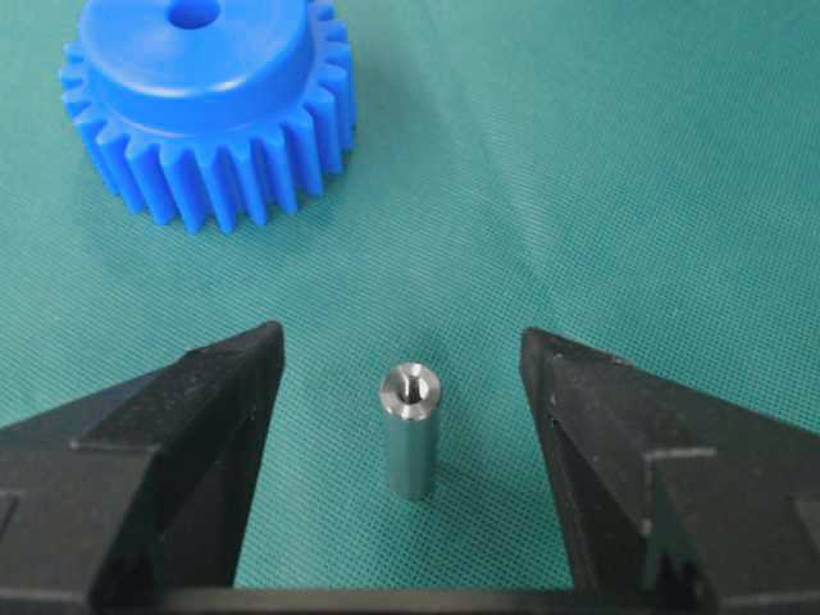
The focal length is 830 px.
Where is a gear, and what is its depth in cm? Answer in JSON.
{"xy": [212, 110], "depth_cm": 20.7}
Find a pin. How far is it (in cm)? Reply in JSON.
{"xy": [411, 429], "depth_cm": 16.4}
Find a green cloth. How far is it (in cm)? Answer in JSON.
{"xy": [642, 192], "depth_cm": 24.1}
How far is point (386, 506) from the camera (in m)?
0.195
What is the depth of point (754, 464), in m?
0.094
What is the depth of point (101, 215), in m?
0.239
